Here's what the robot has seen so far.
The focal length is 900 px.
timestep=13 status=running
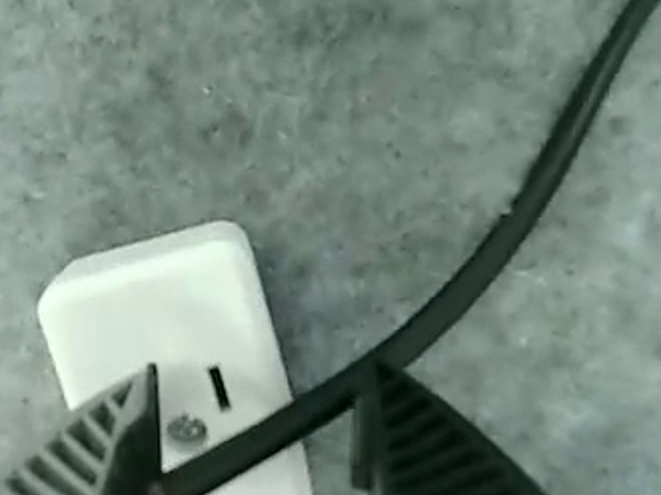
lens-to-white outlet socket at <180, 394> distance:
12 cm
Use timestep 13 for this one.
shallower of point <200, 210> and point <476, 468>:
Point <476, 468>
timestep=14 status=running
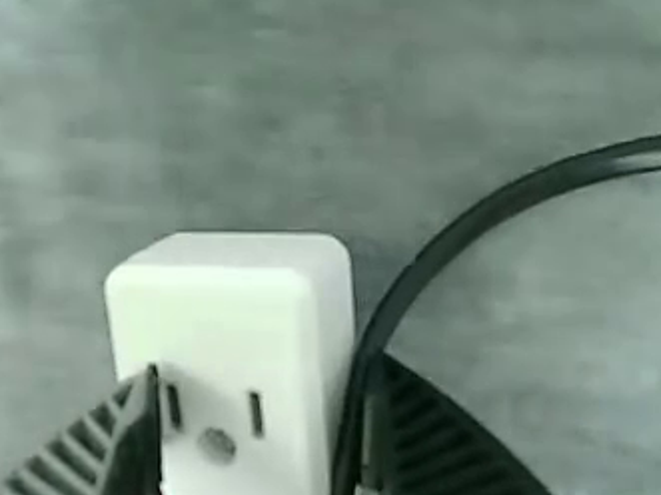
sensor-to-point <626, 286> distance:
14 cm
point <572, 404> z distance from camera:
14 cm
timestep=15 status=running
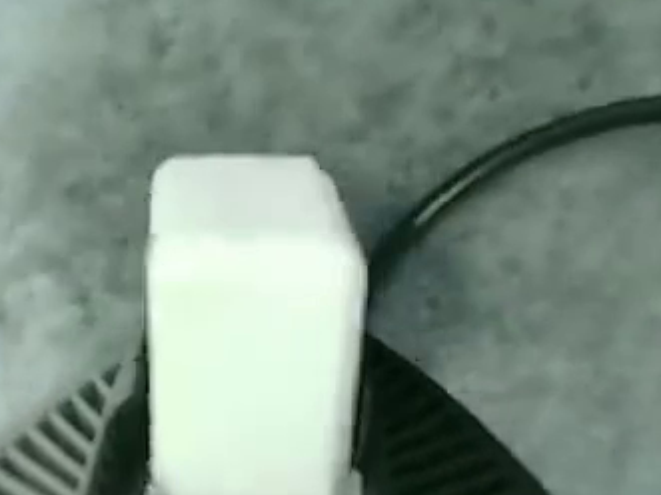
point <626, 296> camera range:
12 cm
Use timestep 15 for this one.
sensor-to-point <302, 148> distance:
11 cm
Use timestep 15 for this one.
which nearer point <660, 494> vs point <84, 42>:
Point <84, 42>
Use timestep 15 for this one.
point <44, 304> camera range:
11 cm
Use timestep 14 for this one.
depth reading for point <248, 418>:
11 cm
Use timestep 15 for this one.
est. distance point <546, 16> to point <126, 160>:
5 cm
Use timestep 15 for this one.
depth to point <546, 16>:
11 cm
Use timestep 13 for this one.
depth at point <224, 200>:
13 cm
